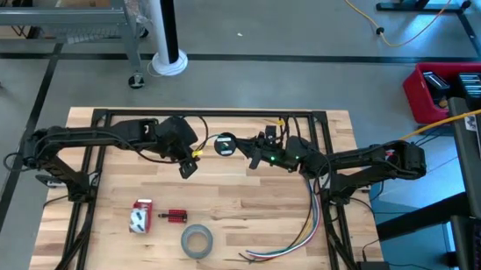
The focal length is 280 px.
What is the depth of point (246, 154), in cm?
86.2
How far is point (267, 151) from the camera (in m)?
0.839
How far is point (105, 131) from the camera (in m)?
0.699
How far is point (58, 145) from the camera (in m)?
0.665
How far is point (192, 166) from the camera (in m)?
0.792
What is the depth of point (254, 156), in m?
0.782
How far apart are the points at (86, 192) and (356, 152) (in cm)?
83.6
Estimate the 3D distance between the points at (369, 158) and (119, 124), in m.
0.642
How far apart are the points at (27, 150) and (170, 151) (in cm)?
35.5
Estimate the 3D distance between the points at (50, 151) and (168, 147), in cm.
29.5
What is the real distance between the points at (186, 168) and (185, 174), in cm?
1.6
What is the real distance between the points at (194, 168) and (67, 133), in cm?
33.7
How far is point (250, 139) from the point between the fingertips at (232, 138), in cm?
5.7
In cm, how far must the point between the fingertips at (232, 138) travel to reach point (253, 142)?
7.5
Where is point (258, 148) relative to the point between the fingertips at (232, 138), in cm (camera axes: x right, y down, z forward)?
6.7, 3.3, -8.5
